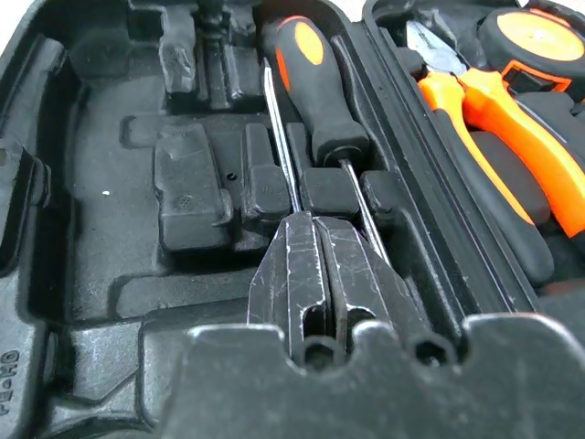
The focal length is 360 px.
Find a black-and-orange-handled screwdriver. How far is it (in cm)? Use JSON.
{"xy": [305, 57], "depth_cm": 15.8}
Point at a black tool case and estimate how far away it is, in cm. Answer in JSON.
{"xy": [175, 308], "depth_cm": 10.1}
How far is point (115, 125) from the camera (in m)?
0.150
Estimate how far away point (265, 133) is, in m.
0.140
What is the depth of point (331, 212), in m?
0.121
